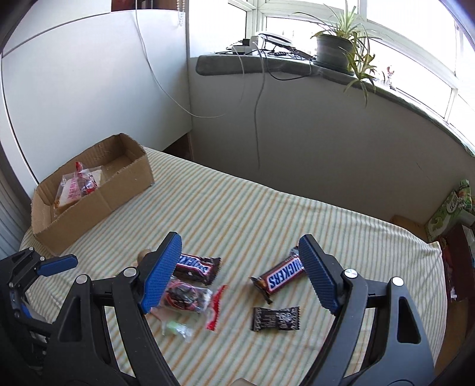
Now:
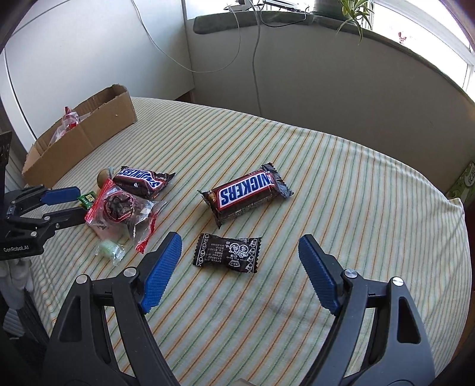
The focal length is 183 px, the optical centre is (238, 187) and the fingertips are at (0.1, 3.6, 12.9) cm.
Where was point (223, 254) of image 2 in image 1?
[275, 321]
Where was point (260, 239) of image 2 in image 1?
[298, 308]
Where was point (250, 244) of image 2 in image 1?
[292, 312]
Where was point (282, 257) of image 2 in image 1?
[312, 315]
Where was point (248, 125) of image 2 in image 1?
[270, 202]
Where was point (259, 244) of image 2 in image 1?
[298, 311]
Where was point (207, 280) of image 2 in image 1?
[264, 339]
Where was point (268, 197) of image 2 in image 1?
[299, 276]
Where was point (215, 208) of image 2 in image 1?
[266, 291]
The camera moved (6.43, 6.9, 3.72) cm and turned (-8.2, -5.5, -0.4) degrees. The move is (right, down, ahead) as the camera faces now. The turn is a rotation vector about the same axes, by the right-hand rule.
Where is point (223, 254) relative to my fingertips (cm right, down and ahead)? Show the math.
Match in image 1: (275, 321)
Lens distortion: too large to triangulate
Depth by eye ~ 12.7 cm
Right of the camera ~ -1.1 cm
Down from the camera ~ 4.9 cm
Offset = (right, down, depth) - fingertips = (-1.1, 4.9, 12.7) - (0.1, 3.6, 12.9) = (-1.2, 1.3, -0.2) cm
Between the fingers? maybe
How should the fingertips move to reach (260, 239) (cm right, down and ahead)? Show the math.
Match in image 1: (298, 308)
Lens distortion: too large to triangulate
Depth by eye ~ 13.2 cm
Right of the camera = (x - centre x) * depth / focal length = (260 - 238) * 13.2 / 183 = 1.6 cm
Down from the camera = (y - centre y) * depth / focal length = (239 - 187) * 13.2 / 183 = 3.8 cm
Offset = (right, down, depth) - fingertips = (1.6, 3.8, 13.2) - (0.1, 3.6, 12.9) = (1.5, 0.2, 0.3) cm
Between the fingers? yes
